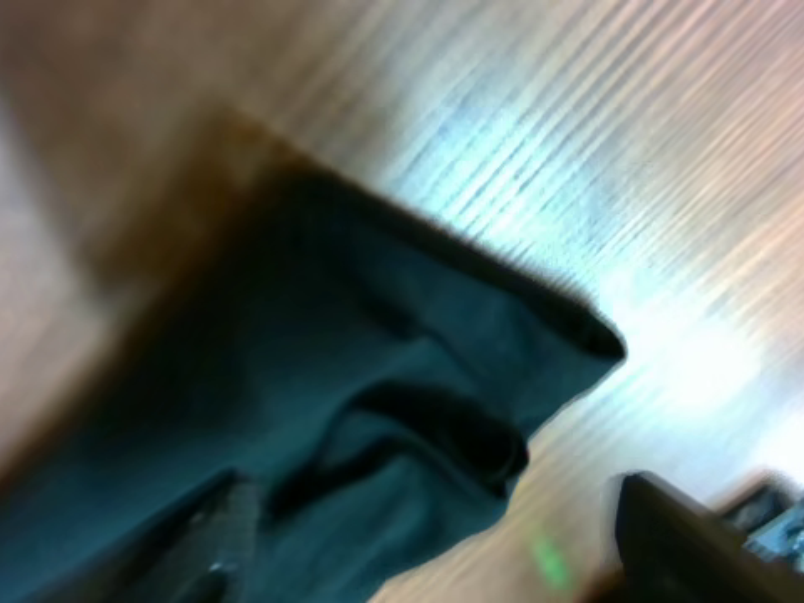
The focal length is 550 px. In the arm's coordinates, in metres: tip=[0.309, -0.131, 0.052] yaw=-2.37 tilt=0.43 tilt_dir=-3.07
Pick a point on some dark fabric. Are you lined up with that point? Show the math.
Dark fabric: at (362, 365)
Going straight down, the gripper lands at: (363, 310)
Error right in the image: about -0.003 m
Error up in the image: about -0.016 m
Image right, in the arm's axes = (cos(yaw), sin(yaw)) = (cos(-2.37), sin(-2.37)) = (-0.717, -0.697)
Image up, in the arm's axes = (-sin(yaw), cos(yaw)) = (0.697, -0.717)
Move = error right * image right + error up * image up = -0.003 * (-0.717, -0.697) + (-0.016) * (0.697, -0.717) = (-0.009, 0.014) m
Goal = tip + move = (0.309, -0.131) + (-0.009, 0.014) = (0.300, -0.117) m
Length of the move = sqrt((-0.009)^2 + 0.014^2) = 0.017 m
Lined up (within 0.02 m)? 0.017 < 0.02, so yes
